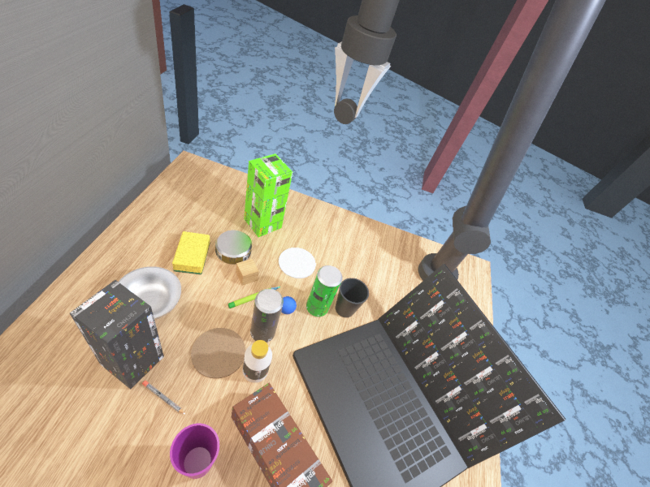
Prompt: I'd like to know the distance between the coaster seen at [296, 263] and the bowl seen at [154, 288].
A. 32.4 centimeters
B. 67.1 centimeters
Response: A.

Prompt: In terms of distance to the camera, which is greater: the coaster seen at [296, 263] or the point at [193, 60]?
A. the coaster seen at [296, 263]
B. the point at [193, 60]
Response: B.

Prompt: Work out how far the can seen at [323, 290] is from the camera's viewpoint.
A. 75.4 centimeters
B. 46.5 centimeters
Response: A.

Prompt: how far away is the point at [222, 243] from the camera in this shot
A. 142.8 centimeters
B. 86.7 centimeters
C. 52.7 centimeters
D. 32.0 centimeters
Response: B.

